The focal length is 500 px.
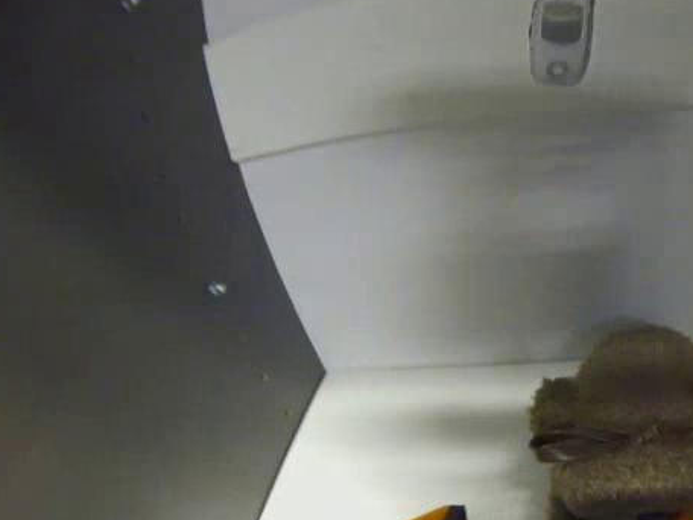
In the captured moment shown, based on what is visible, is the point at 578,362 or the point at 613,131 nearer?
the point at 613,131

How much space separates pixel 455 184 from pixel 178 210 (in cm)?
12.8

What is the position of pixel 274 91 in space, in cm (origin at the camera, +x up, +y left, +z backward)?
(9.0, 4.1, -22.9)

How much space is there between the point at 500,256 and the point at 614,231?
5.8 cm

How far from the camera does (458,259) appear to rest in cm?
24.6

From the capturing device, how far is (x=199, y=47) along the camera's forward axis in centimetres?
22.4

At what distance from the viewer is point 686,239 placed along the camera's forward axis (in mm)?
198

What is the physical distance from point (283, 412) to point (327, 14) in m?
0.227

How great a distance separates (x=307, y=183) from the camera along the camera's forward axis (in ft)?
0.819

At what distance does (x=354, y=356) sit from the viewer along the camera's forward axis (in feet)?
1.000

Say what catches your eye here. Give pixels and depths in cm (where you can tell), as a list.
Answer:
- horizontal white rail [360,73]: 21.2 cm
- white floor [391,446]: 24.3 cm
- brown fuzzy slipper [643,431]

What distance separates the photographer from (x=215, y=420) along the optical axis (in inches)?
8.61

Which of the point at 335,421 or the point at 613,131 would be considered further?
the point at 335,421

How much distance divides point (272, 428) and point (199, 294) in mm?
91

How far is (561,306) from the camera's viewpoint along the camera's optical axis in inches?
9.50

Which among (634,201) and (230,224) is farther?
(230,224)

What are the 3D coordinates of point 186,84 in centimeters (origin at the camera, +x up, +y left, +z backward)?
(9.4, 8.6, -22.0)

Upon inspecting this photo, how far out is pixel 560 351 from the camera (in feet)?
0.839
